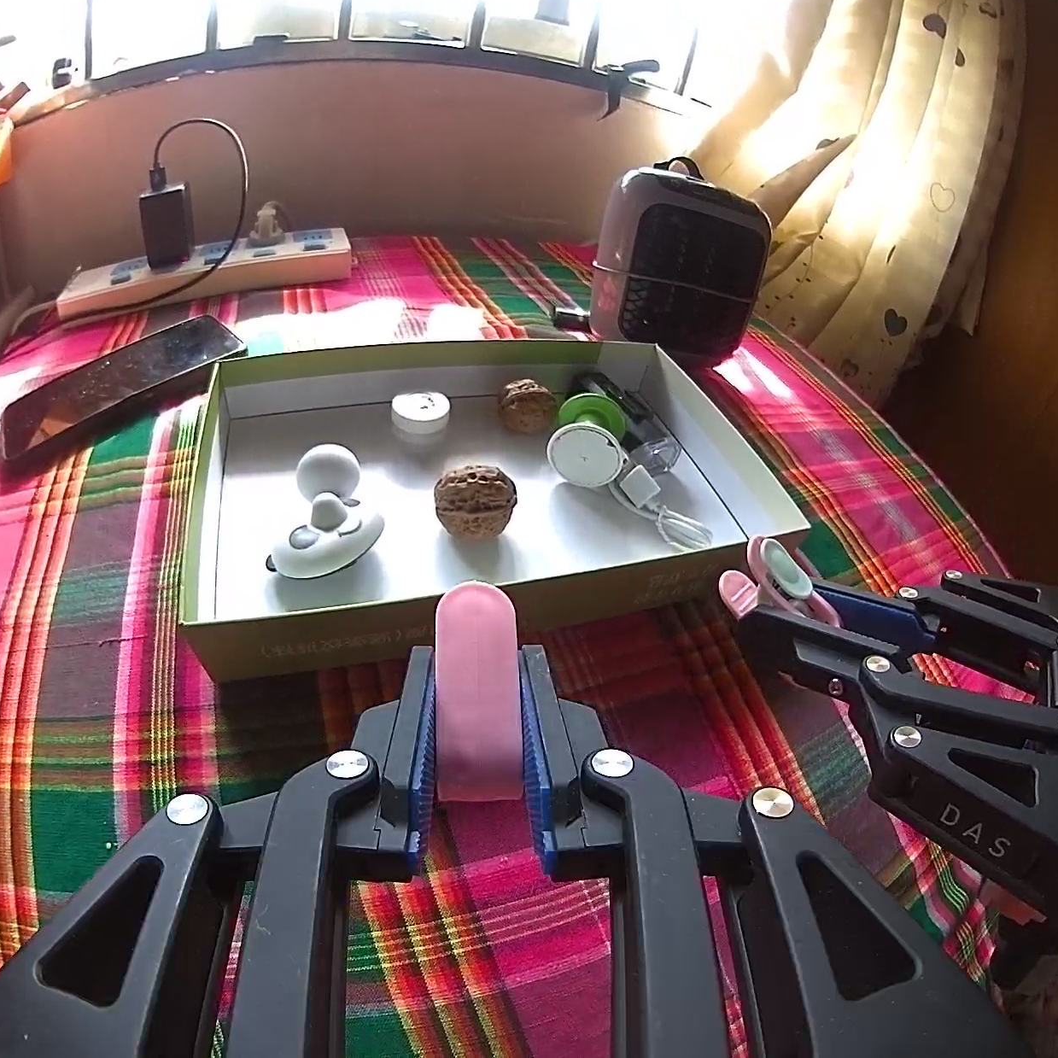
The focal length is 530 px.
**Question:** To hold on to the phone with a single half-width crop, which side should I cut away, right or left?
**Answer:** right

**Question:** If the phone and the pink rounded block at pixel (476, 624) were packed into a tray keeping their left-to-right order from the photo, which end would the pink rounded block at pixel (476, 624) go in, left or right?
**Answer:** right

**Question:** A curtain is raised over the photo from its bottom edge. Which of the phone or the pink rounded block at pixel (476, 624) gets covered first?
**Answer:** the pink rounded block

